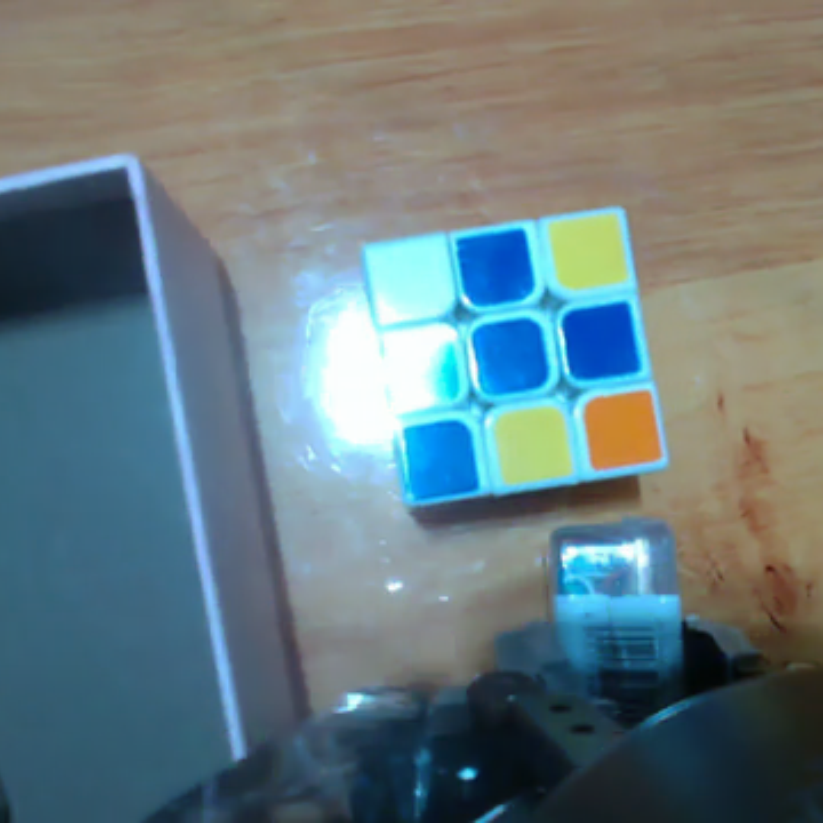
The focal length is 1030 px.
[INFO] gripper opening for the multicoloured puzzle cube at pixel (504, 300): 53 mm
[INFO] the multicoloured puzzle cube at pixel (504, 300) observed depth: 211 mm
